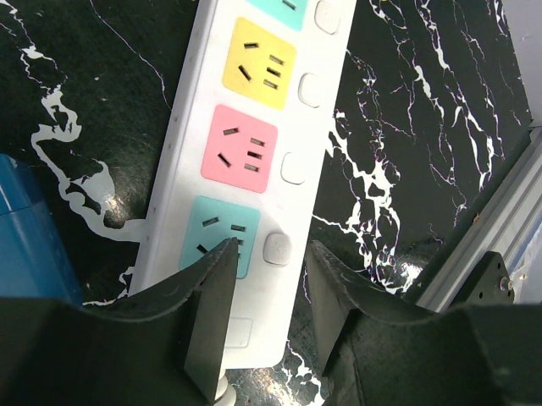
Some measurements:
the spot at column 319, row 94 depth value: 17.3 cm
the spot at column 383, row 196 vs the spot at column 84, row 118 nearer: the spot at column 84, row 118
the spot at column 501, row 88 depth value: 32.9 cm
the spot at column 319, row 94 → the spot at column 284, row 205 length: 6.2 cm
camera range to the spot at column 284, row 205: 16.6 cm
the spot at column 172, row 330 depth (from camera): 6.9 cm
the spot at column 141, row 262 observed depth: 14.7 cm
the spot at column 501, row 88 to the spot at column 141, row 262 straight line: 37.2 cm
